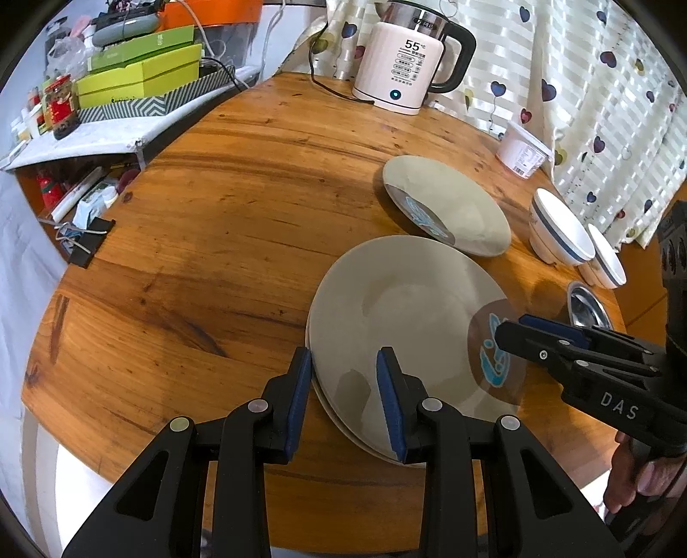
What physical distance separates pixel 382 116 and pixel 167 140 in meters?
0.365

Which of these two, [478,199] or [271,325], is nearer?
[271,325]

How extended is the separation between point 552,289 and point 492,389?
197mm

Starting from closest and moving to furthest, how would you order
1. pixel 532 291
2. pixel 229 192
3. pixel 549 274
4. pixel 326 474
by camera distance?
pixel 326 474 → pixel 229 192 → pixel 532 291 → pixel 549 274

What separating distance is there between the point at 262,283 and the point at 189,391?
0.270ft

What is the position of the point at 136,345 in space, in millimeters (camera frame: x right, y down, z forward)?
(-125, 35, 123)

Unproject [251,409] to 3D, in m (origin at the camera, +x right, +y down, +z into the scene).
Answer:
(-0.029, 0.039, 0.075)

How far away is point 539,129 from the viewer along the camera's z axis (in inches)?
19.05

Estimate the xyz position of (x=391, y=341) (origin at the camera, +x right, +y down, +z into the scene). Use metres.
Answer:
(0.029, 0.031, 0.148)

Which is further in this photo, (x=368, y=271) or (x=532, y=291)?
(x=532, y=291)

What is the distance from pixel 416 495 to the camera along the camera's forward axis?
0.113 m

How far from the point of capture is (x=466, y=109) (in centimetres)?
52.5

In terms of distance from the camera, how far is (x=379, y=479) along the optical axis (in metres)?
0.116

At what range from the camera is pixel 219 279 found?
16.0cm

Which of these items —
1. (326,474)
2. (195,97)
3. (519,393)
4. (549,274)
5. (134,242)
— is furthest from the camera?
(195,97)

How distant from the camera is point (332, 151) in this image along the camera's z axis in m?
0.272

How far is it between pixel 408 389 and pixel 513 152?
0.529m

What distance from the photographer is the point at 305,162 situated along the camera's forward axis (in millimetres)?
248

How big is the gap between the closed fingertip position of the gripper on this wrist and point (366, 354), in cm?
1.4

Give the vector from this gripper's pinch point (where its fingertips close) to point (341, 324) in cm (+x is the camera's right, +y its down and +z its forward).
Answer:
(0.0, -1.6, 0.5)

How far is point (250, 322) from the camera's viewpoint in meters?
0.150

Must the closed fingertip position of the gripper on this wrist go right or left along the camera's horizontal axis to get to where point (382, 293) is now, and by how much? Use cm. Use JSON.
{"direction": "right", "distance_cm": 2.6}

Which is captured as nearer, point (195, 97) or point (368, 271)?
point (368, 271)

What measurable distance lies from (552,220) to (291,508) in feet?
1.102

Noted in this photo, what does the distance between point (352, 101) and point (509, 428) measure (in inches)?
20.31

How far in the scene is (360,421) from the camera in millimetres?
108

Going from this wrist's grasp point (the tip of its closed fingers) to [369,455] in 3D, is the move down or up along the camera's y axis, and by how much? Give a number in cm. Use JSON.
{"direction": "down", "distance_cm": 5.7}
